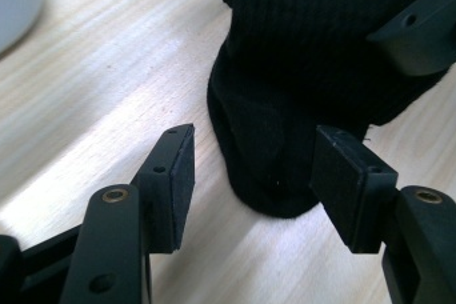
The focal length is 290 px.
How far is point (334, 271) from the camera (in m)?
0.124
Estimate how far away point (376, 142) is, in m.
0.148
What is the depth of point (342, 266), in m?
0.126
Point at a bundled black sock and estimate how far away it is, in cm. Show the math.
Position in the image: (302, 78)
Edge pixels: (208, 102), (410, 102)
Span in the image = 410 − 208 = 202 px
Physical span ≈ 7.8 cm
Depth = focal length × physical span ÷ span in the image = 290 × 7.8 ÷ 202 = 11.2 cm
